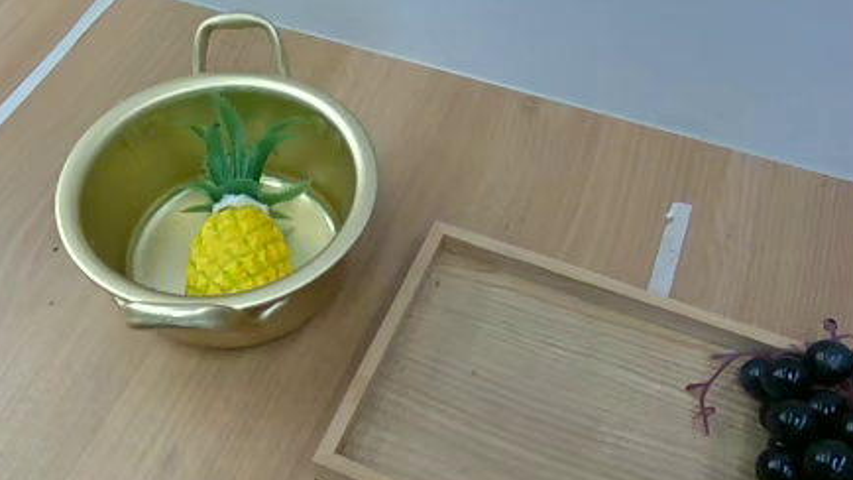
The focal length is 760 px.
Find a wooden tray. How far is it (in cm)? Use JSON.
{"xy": [513, 412], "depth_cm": 38.9}
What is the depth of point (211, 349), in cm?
42.4
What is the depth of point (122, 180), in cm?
43.5
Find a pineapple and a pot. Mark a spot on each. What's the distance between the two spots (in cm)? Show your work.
Pineapple: pixel (238, 254), depth ≈ 38.4 cm
Pot: pixel (124, 229), depth ≈ 44.4 cm
Offset across the image ≈ 7.9 cm
Depth offset = 44.4 - 38.4 = 6.0 cm
Distance = sqrt(offset across the image^2 + depth offset^2) = sqrt(7.9^2 + 6.0^2) = 9.9 cm
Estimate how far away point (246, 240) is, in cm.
38.9
